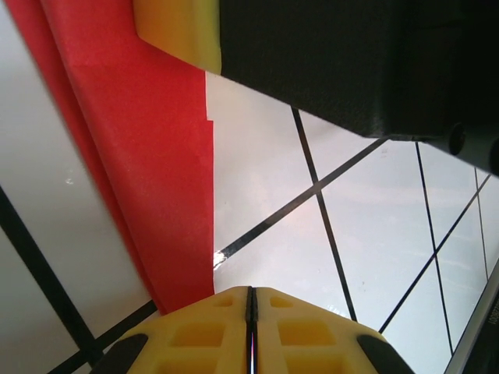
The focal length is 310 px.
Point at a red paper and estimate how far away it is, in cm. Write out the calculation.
Position in the image: (130, 101)
Opposite edges: (84, 159), (205, 100)
Size in pixels = sqrt((205 - 84)^2 + (159 - 100)^2) = 135 px
Actual size ≈ 3.9 cm
Distance = focal length * actual size / size in pixels = 310 * 3.9 / 135 = 9.0 cm
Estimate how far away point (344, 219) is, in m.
0.15
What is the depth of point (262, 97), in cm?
11.4
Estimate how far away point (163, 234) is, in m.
0.09
